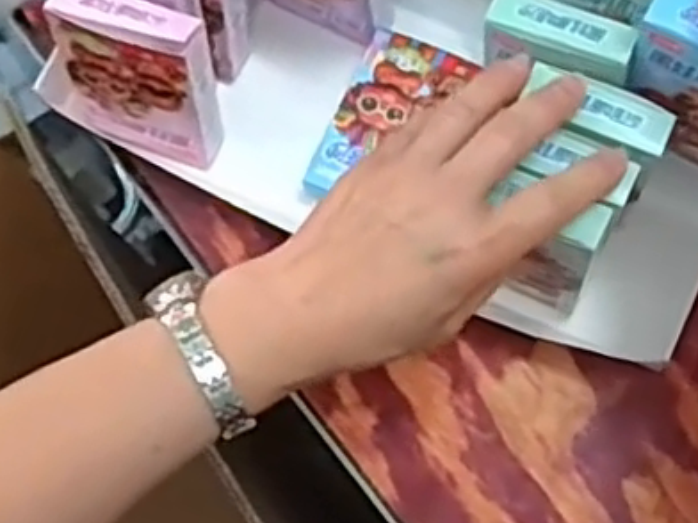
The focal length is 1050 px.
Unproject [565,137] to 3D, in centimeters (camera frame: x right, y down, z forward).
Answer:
(9.1, -5.2, 43.9)

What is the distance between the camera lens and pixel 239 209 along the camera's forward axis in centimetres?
55.2

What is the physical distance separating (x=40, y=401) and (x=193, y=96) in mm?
172

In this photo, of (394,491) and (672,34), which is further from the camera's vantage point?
(394,491)

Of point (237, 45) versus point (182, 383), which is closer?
point (182, 383)

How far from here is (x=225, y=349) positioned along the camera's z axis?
383 millimetres

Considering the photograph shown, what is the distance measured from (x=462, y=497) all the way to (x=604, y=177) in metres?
0.18

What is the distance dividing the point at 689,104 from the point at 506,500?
8.10 inches

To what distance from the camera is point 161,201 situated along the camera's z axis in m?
0.56

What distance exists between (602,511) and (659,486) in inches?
1.19

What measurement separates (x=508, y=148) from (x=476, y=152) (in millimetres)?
14

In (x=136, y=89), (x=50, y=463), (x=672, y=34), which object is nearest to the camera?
(x=50, y=463)

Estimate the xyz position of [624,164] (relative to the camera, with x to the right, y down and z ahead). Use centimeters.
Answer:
(11.5, -4.1, 43.4)

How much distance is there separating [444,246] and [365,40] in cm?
19.0

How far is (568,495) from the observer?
1.636 feet

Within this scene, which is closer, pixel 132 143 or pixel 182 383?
pixel 182 383

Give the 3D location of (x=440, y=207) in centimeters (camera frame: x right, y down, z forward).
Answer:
(3.4, -2.0, 39.1)

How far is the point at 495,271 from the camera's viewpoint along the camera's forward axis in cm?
40.4

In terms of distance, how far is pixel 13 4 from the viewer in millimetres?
577

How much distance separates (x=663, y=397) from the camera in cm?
50.1

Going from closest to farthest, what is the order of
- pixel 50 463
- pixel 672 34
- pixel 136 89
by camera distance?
pixel 50 463 → pixel 672 34 → pixel 136 89

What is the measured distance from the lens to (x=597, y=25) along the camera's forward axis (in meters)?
0.45

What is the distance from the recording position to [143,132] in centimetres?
53.5
